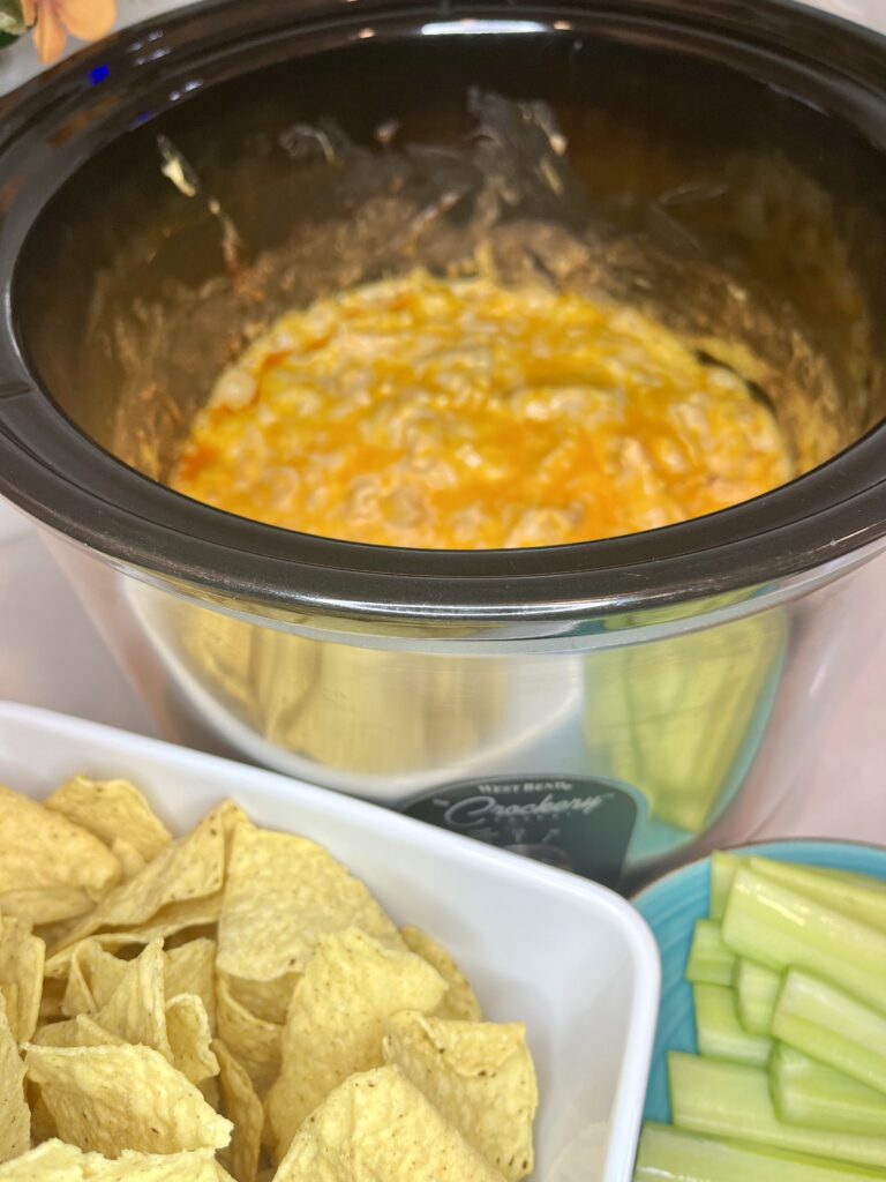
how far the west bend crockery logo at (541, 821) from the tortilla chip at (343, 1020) Somewhere around 8.3cm.
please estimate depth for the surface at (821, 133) I'd estimate 51.1cm.
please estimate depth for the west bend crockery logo 51.3cm or so.
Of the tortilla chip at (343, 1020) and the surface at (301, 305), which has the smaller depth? The tortilla chip at (343, 1020) is closer to the camera.
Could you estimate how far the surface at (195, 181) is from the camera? Around 54.9cm.
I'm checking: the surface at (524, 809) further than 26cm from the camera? yes
